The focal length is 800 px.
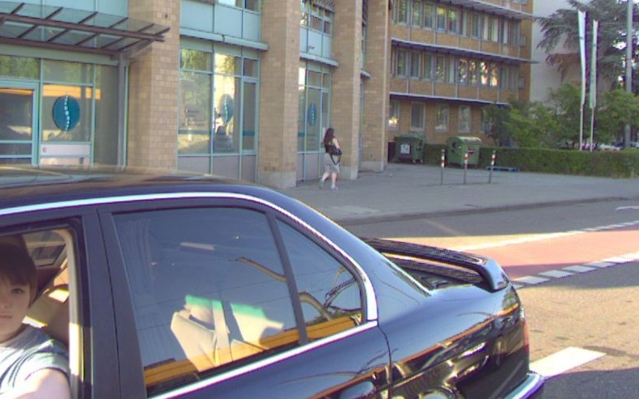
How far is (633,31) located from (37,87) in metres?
47.7

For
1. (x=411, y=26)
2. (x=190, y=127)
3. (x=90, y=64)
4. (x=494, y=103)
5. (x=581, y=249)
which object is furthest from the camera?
(x=494, y=103)

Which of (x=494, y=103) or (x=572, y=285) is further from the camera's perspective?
(x=494, y=103)

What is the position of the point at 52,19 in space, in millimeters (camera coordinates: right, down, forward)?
(-4561, -3003, 13205)

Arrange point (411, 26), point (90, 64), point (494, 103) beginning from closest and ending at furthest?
point (90, 64) < point (411, 26) < point (494, 103)

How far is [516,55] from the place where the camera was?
199 feet

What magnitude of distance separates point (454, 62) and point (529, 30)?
480 inches

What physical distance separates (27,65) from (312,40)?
1120cm

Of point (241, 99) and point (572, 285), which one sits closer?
point (572, 285)

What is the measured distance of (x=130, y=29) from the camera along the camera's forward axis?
1474 cm

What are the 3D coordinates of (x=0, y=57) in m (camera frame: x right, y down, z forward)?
(-6.44, -2.77, 15.38)

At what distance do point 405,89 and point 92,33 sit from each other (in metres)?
34.6

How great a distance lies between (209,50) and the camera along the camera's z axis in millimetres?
19172

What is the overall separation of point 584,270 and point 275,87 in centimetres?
1188

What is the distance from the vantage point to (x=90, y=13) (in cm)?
1360

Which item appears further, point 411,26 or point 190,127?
point 411,26

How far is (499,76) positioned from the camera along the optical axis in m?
61.0

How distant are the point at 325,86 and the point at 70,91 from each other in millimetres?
11819

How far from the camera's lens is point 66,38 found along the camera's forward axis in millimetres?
14867

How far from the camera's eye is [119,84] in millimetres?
15556

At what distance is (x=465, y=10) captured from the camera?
58893 millimetres

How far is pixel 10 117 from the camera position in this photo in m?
15.1

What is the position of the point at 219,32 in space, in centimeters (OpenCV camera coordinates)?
(-231, -378, 1878)
